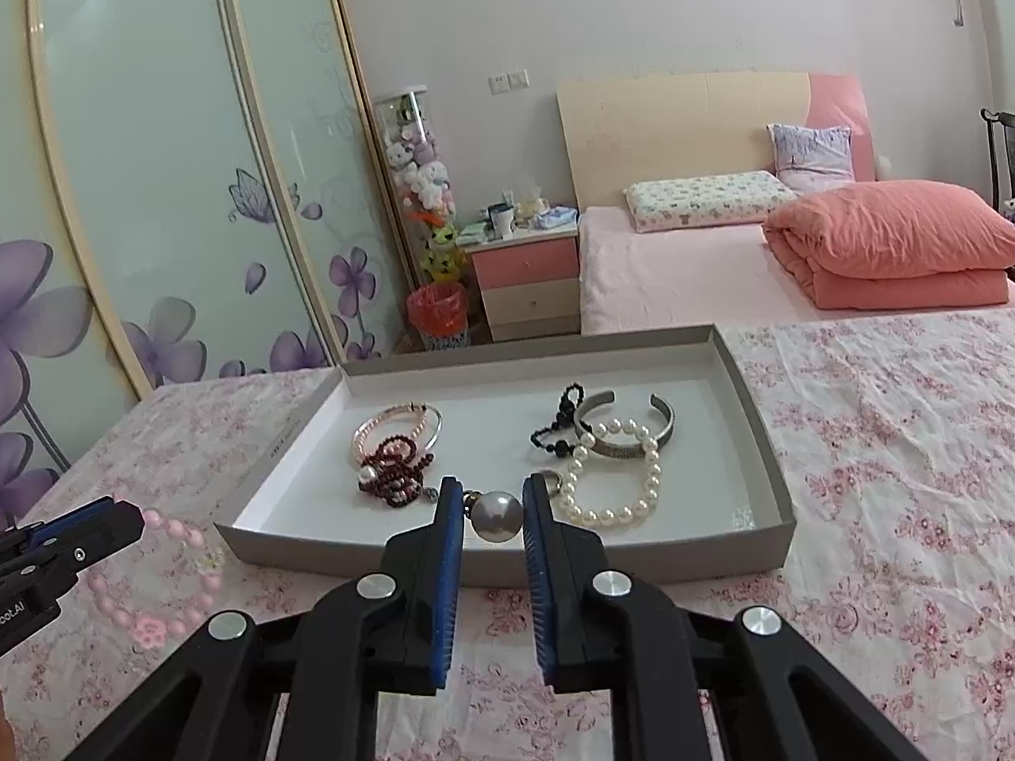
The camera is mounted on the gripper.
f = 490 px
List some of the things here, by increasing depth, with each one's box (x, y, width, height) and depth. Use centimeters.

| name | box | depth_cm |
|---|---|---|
| pink bead bracelet | [86, 509, 136, 141] | 22.8 |
| gray white tray | [214, 327, 581, 259] | 23.9 |
| white pearl bracelet | [559, 418, 102, 110] | 25.2 |
| silver cuff bracelet | [575, 391, 100, 68] | 28.7 |
| black bead bracelet | [530, 383, 54, 76] | 36.2 |
| white patterned pillow | [624, 171, 173, 62] | 155.4 |
| white patterned pillow | [768, 125, 88, 69] | 163.2 |
| pink white nightstand | [465, 224, 115, 117] | 201.1 |
| red trash bin | [407, 282, 64, 68] | 202.3 |

